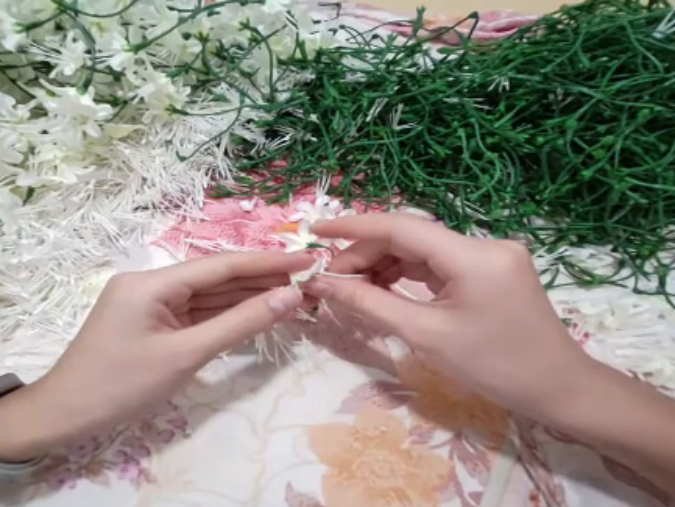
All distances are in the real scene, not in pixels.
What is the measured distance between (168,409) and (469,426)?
151 mm

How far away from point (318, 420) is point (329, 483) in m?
0.037

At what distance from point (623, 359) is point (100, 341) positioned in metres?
0.268

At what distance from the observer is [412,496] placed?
0.751 ft

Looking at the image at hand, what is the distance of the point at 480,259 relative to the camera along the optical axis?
0.185m

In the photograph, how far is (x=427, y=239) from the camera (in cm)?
19.2

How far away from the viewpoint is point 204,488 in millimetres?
215

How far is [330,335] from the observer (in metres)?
0.270

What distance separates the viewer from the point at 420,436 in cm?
24.6

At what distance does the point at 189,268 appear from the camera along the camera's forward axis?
18.3 centimetres

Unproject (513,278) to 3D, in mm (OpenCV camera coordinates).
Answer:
(58, 12, 183)

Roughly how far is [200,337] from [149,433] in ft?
0.339

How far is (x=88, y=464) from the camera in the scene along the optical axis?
211 mm

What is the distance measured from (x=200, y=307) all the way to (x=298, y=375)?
0.079 meters

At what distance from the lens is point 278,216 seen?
12.34 inches

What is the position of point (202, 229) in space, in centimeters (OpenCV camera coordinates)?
(-8.6, -2.0, 29.9)

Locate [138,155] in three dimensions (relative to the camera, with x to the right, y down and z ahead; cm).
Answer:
(-12.1, -7.8, 28.3)
